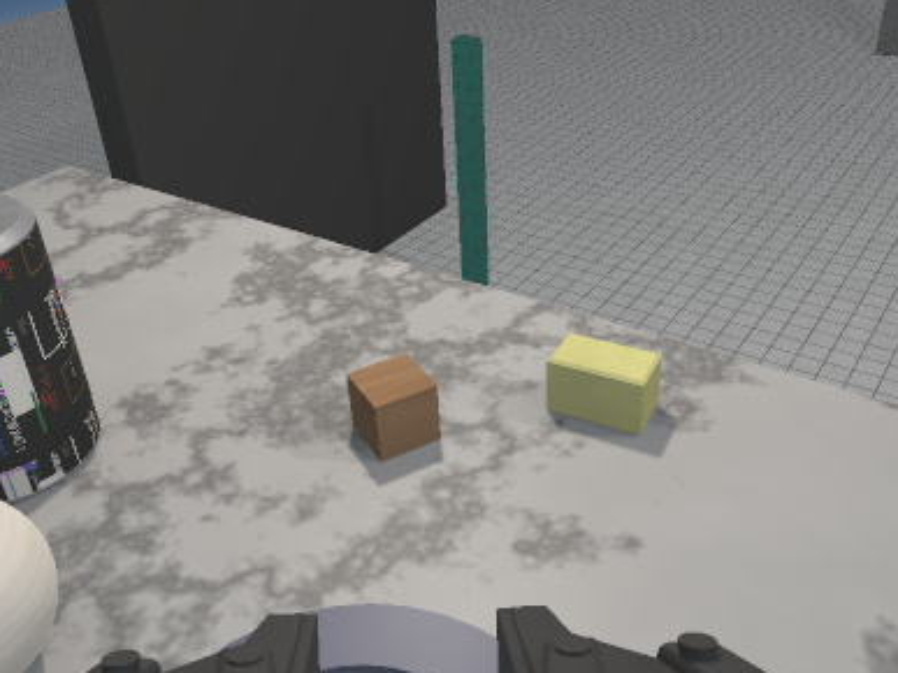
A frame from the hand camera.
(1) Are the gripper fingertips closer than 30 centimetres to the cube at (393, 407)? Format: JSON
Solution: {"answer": true}
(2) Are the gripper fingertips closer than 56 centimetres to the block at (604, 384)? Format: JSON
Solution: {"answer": true}
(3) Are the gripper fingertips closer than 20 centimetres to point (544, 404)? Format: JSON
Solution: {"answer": false}
